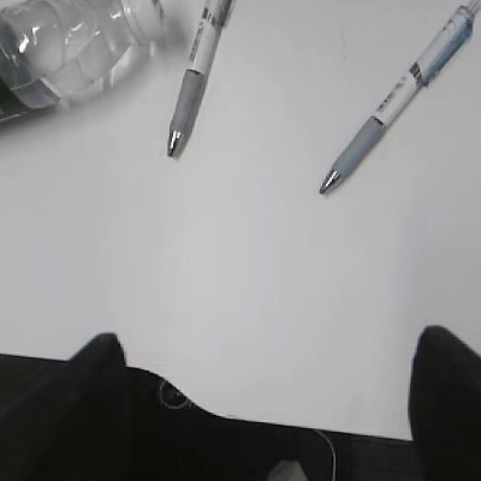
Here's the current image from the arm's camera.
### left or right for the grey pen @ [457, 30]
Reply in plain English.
With respect to the fingers, the grey pen @ [457, 30] is located on the right.

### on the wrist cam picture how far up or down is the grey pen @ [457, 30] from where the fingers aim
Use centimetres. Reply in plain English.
The up/down move of the end effector in its own frame that lines it up with the grey pen @ [457, 30] is 4.8 centimeters up.

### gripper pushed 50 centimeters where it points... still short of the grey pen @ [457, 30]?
No.

